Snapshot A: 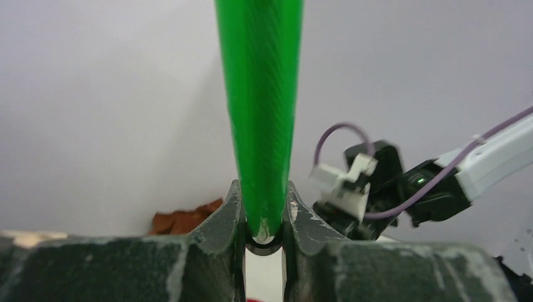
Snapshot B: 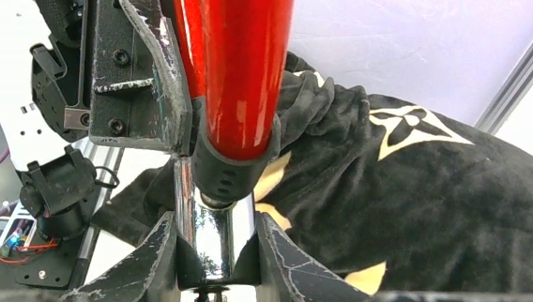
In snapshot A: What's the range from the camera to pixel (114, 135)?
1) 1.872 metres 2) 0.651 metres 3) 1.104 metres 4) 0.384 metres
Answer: 2) 0.651 metres
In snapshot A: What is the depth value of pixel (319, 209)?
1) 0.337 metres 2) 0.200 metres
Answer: 1) 0.337 metres
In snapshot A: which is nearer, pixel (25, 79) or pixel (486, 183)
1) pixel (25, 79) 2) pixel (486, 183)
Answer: 2) pixel (486, 183)
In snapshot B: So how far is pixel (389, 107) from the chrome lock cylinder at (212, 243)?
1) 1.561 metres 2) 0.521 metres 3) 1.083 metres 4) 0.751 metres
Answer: 2) 0.521 metres
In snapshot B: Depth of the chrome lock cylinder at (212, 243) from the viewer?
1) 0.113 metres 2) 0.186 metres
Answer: 1) 0.113 metres
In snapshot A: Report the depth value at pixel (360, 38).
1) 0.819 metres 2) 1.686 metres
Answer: 1) 0.819 metres
